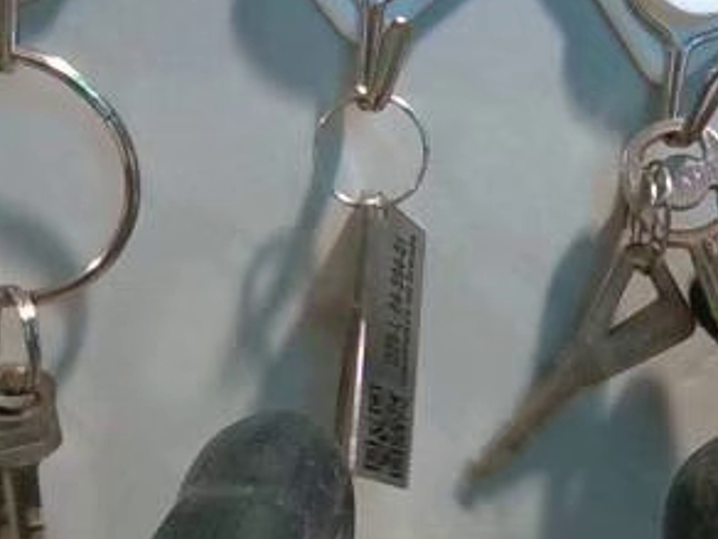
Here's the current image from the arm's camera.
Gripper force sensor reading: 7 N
> What's the camera depth reading for the point at <537, 141>? (Unit: millimetres)
~187 mm.
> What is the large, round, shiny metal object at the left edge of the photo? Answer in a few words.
A key ring
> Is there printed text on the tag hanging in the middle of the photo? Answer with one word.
Yes
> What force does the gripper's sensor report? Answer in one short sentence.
The gripper's force sensor reads 7 N.
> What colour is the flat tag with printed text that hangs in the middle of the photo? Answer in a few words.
Silver grey
